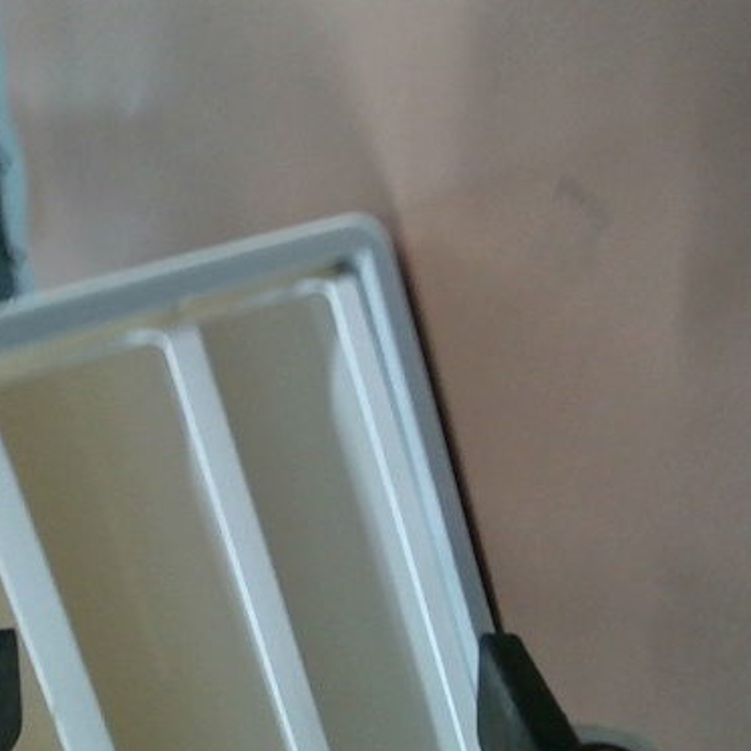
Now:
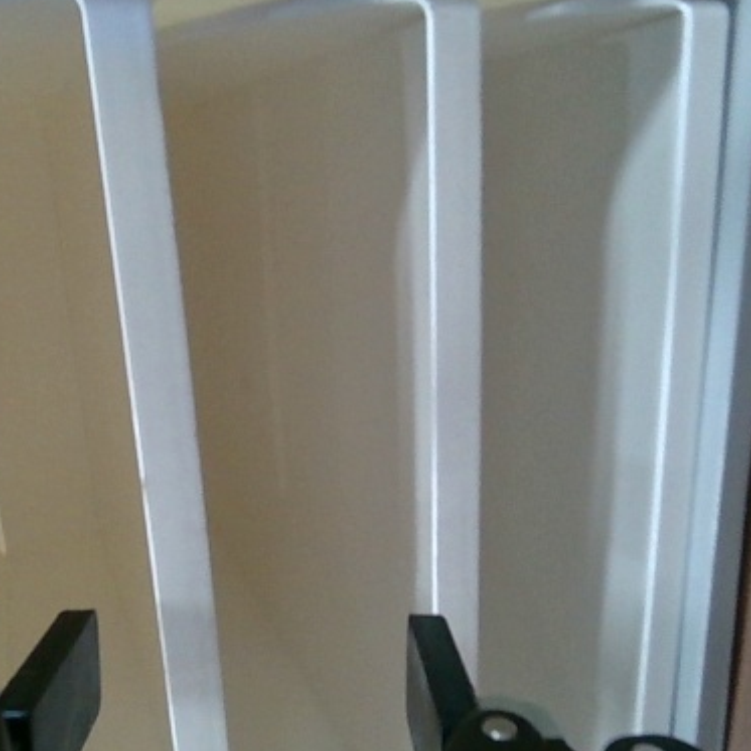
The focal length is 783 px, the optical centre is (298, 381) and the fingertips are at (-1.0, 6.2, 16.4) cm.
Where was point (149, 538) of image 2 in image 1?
out of view
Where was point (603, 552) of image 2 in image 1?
[406, 643]
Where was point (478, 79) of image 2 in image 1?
[208, 366]
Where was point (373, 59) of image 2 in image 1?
[139, 369]
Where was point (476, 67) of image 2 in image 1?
[204, 360]
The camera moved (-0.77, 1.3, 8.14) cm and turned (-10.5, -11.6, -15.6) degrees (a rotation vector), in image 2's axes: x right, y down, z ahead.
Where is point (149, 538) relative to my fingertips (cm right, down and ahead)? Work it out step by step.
Match in image 1: out of view, so can't triangulate
Estimated depth ≈ 15.1 cm
Right of the camera = (x − centre x) × depth ÷ focal length = (149 − 298) × 15.1 ÷ 783 = -2.9 cm
Down from the camera = (y − centre y) × depth ÷ focal length = (538 − 381) × 15.1 ÷ 783 = 3.0 cm
Offset = (right, down, depth) − fingertips = (-2.9, 3.0, 15.1) − (-1.0, 6.2, 16.4) = (-1.9, -3.2, -1.3) cm
Is that point where the fingertips would close? no
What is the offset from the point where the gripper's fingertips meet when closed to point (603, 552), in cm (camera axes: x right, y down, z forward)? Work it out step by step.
Match in image 1: (406, 643)
Lens distortion: small
With the camera's turn undone = (406, 643) rotated by (10.5, 11.6, 15.6) degrees = (507, 540)
Shift in x = 507 − 603 = -96 px
Pixels from centre = 507 − 298 = 209 px
Depth = (focal length × move right − pixels from centre × move ahead) ÷ shift = (783 × (-0.77) − 209 × 8.14) ÷ (-96) = (-602.91 − 1701.26) ÷ (-96) = -2304.17 ÷ (-96) = 24.0 cm
Right of the camera = (x − centre x) × depth ÷ focal length = (603 − 298) × 24.0 ÷ 783 = 9.3 cm
Down from the camera = (y − centre y) × depth ÷ focal length = (552 − 381) × 24.0 ÷ 783 = 5.2 cm
Offset = (right, down, depth) − fingertips = (9.3, 5.2, 24.0) − (-1.0, 6.2, 16.4) = (10.3, -1.0, 7.6) cm
Is that point where the fingertips would close? no
